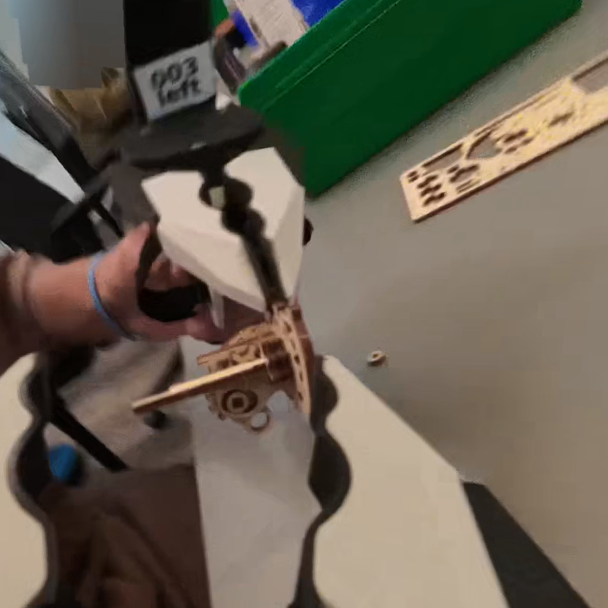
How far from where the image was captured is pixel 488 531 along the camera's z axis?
8.4 cm

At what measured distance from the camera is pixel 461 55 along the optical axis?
0.570 m

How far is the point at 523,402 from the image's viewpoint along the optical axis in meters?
0.262

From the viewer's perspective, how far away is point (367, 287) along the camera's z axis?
16.10 inches

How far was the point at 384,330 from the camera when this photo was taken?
1.171ft

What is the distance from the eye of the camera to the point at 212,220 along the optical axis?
21.4cm

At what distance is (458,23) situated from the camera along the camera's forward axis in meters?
0.555

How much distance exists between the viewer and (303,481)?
0.283m
